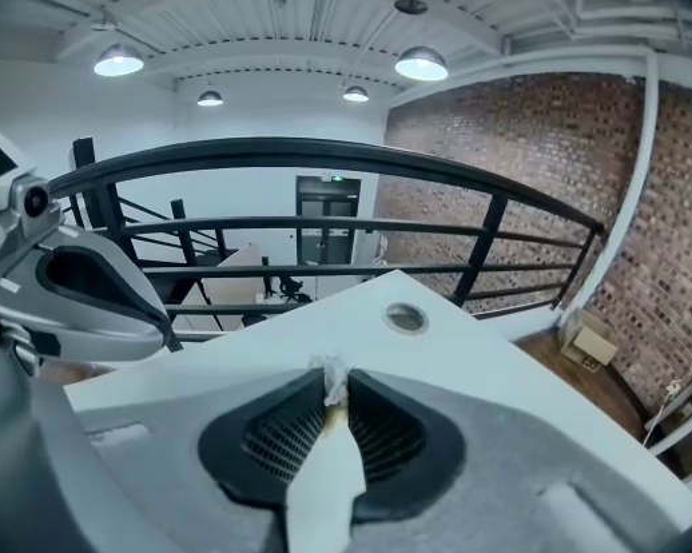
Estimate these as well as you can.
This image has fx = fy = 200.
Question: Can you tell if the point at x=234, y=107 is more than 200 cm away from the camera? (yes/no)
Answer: Yes.

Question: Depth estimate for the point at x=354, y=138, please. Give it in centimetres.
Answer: 484.6 cm.

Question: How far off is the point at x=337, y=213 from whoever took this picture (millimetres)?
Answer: 6175 mm.

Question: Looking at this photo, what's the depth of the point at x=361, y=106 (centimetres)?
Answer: 435.9 cm.

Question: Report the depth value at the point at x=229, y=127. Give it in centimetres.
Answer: 385.7 cm.

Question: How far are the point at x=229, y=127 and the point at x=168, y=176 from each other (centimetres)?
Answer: 202.8 cm.

